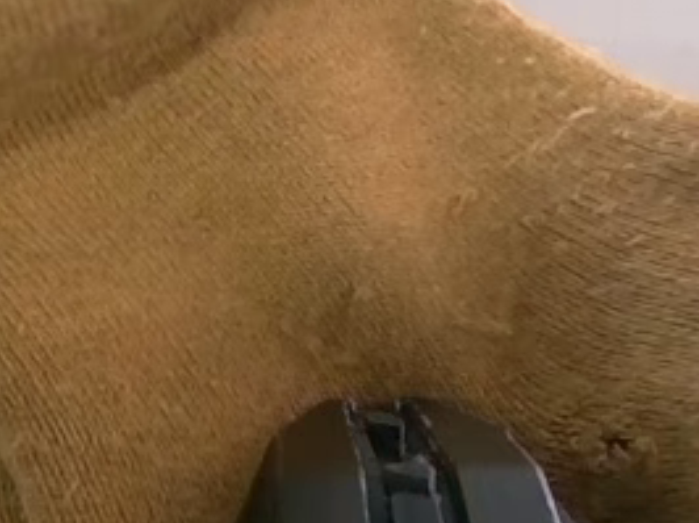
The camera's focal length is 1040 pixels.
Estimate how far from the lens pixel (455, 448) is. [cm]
About 8.2 centimetres
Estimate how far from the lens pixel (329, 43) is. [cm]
About 11.4 centimetres
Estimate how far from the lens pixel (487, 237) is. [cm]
About 10.4 centimetres
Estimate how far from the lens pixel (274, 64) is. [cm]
About 11.1 centimetres
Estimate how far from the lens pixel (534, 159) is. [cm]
About 10.6 centimetres
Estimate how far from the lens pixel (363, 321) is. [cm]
About 9.8 centimetres
